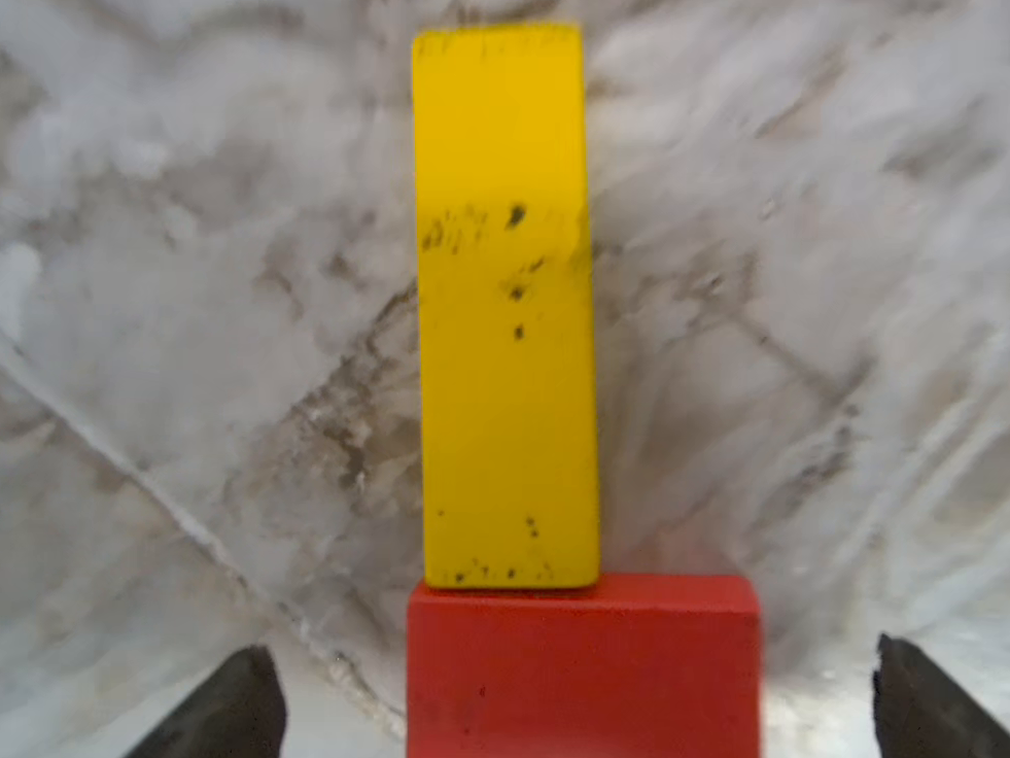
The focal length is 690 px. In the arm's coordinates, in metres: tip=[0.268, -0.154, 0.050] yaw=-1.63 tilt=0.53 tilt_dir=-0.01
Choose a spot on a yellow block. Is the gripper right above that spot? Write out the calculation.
Yellow block: pixel (501, 127)
Spot straight below the gripper: (579, 614)
Gap right in the picture ≈ -0.014 m
Gap up in the picture ≈ 0.078 m
Picture right, in the arm's axes = (cos(yaw), sin(yaw)) = (cos(-1.63), sin(-1.63)) = (-0.059, -0.998)
Picture up, in the arm's axes = (-sin(yaw), cos(yaw)) = (0.998, -0.059)
Move = gap right × picture right + gap up × picture up = -0.014 × (-0.059, -0.998) + 0.078 × (0.998, -0.059) = (0.079, 0.009) m
Goal = tip + move = (0.268, -0.154) + (0.079, 0.009) = (0.347, -0.145) m
Distance to move = √(0.079² + 0.009²) = 0.080 m
Lined up (within 0.02 m)? 0.080 ≥ 0.02, so no
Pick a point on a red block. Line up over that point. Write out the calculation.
Red block: pixel (598, 685)
Spot straight below the gripper: (579, 614)
Gap right in the picture ≈ 0.004 m
Gap up in the picture ≈ -0.012 m
Picture right, in the arm's axes = (cos(yaw), sin(yaw)) = (cos(-1.63), sin(-1.63)) = (-0.059, -0.998)
Picture up, in the arm's axes = (-sin(yaw), cos(yaw)) = (0.998, -0.059)
Move = gap right × picture right + gap up × picture up = 0.004 × (-0.059, -0.998) + (-0.012) × (0.998, -0.059) = (-0.012, -0.003) m
Goal = tip + move = (0.268, -0.154) + (-0.012, -0.003) = (0.256, -0.157) m
Distance to move = √((-0.012)² + (-0.003)²) = 0.012 m
Already lined up (within 0.02 m)? 0.012 < 0.02, so yes
